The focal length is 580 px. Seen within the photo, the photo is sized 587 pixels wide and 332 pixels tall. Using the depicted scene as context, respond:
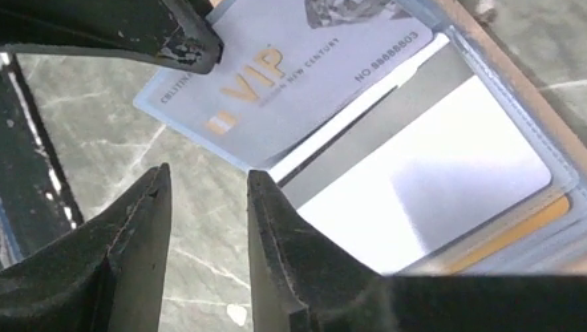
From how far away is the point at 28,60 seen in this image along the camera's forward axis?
0.31m

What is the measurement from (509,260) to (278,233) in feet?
0.35

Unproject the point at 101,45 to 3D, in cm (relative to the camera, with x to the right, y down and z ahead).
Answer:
(-5.8, -3.6, 16.5)

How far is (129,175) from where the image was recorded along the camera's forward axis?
0.916 feet

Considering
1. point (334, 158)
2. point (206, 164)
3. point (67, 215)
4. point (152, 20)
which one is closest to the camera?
point (152, 20)

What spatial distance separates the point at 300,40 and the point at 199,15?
0.03 metres

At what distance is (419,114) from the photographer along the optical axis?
186 millimetres

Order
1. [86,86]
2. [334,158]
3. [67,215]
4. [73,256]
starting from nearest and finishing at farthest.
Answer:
[73,256]
[334,158]
[86,86]
[67,215]

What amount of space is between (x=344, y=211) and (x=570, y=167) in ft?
0.24

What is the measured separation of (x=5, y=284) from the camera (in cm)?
7.3

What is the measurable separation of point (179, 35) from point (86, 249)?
93mm

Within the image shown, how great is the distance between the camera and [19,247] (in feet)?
1.11

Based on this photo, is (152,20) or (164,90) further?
(164,90)

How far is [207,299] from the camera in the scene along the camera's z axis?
26.6 centimetres

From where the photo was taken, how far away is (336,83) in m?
0.19

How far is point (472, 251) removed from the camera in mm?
184

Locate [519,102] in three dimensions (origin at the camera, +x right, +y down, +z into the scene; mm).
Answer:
(66, -19, 178)

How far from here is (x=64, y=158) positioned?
30.4 cm

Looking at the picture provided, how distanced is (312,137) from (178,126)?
0.05 meters

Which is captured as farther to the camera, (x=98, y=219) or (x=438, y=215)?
(x=438, y=215)

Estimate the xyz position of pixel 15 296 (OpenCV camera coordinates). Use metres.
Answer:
(-0.033, 0.016, 0.067)

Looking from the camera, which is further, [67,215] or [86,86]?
[67,215]

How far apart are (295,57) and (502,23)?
64 mm
